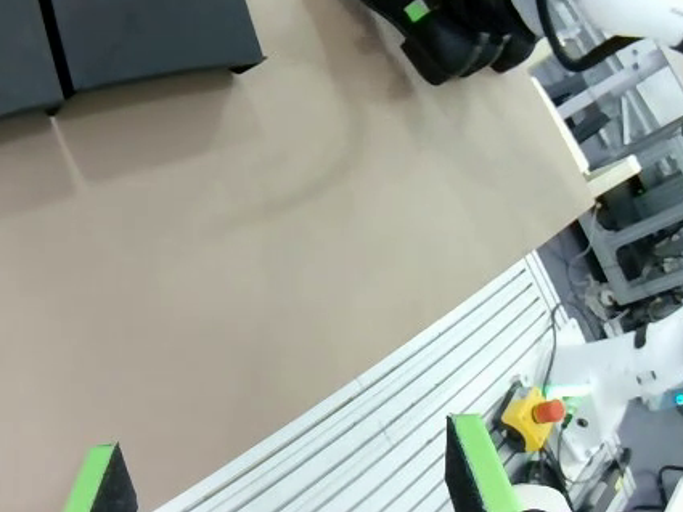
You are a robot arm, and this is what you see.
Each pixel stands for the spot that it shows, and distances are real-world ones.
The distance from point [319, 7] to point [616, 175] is 38.6 inches.
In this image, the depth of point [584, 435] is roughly 37.7 inches.
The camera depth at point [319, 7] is 30.1 inches.
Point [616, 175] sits 54.9 inches from the camera.
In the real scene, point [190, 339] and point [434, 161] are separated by 17.4 inches, point to point.
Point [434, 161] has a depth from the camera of 31.3 inches.
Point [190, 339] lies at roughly 20.0 inches from the camera.
